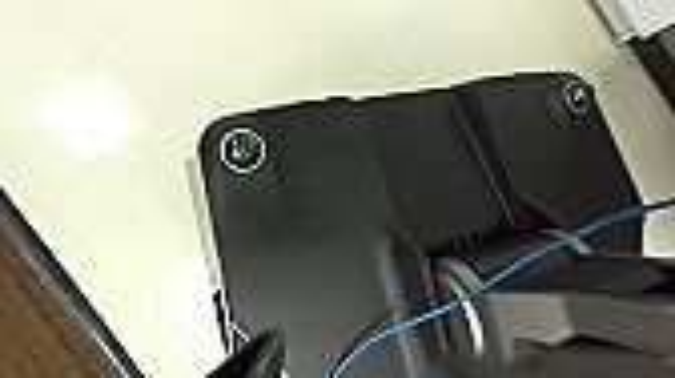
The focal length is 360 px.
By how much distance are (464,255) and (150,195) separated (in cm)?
56.1

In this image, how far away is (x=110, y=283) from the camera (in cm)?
63.8

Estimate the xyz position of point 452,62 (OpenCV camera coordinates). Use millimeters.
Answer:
(287, -318, 913)

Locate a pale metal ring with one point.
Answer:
(464, 303)

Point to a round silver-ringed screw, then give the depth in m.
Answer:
(243, 146), 0.429 m

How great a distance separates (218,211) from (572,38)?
3.673 ft

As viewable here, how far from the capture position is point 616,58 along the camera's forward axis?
3.557 feet

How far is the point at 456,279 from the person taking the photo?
14.93 inches

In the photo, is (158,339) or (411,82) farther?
(411,82)

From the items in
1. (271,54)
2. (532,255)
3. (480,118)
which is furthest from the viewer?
(271,54)

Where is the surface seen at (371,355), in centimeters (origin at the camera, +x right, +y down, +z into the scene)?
(3.7, 18.0, 39.4)

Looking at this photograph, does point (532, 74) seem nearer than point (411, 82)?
Yes

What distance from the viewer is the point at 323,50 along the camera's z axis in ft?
2.693

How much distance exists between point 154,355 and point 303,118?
1.653ft

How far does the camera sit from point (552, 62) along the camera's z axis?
3.306ft

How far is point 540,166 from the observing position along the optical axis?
545 mm

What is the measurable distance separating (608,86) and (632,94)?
0.319 feet

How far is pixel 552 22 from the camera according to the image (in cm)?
102.7

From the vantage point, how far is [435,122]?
1.827 ft
